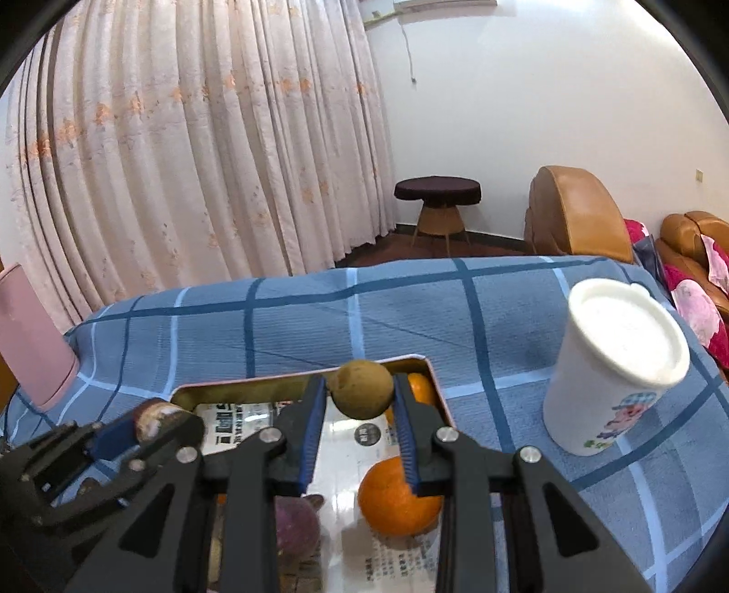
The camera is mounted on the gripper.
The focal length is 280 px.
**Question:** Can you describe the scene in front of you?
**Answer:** I'm looking across a table covered with a blue checked cloth, with an open, paper-lined box of round produce and a white lidded container on it. Behind the table are pale patterned curtains, a white wall, a round dark-topped stool and brown leather-like seats.

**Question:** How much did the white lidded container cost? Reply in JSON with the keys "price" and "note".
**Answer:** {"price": null, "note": "I can't tell what the container cost from a photo."}

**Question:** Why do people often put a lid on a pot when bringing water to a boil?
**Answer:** A lid traps heat and steam, so the water boils sooner.

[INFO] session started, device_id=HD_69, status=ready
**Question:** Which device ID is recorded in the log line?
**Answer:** The device ID is HD_69.

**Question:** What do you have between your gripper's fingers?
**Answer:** A small, round, brownish item that looks like a fruit.

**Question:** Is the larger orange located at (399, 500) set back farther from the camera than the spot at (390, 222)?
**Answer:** no

